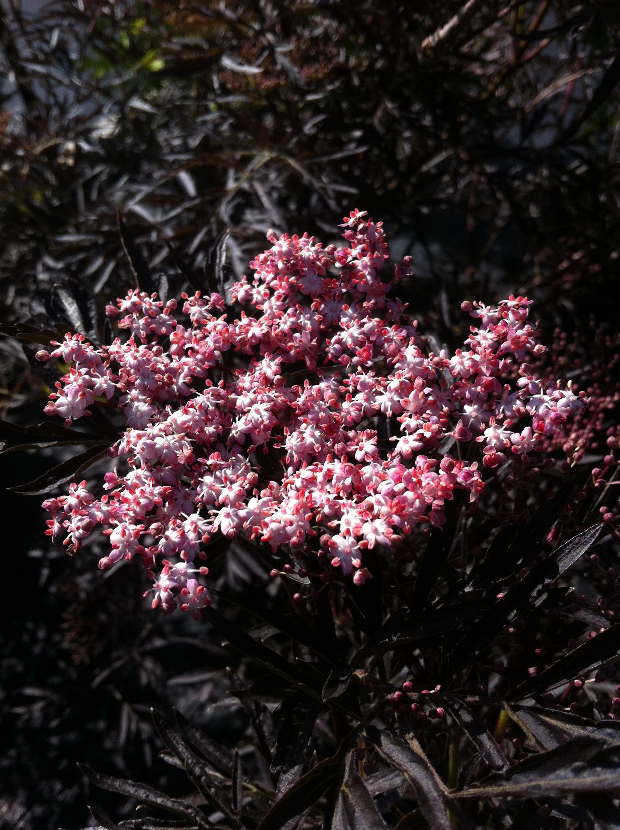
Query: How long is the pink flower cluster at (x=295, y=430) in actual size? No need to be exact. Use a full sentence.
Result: Based on the photo, the length of the pink flower cluster at (x=295, y=430) is estimated at 16 centimeters.
